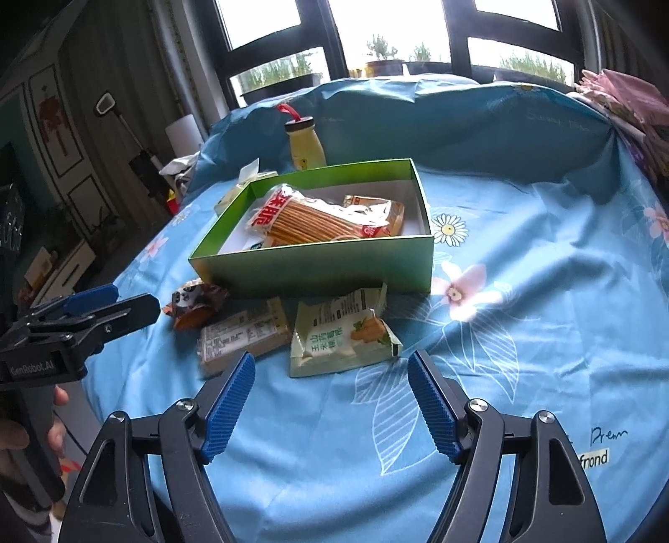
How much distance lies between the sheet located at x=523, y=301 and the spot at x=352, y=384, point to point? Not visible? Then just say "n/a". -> The spot at x=352, y=384 lies at a distance from the sheet located at x=523, y=301 of about 18.5 centimeters.
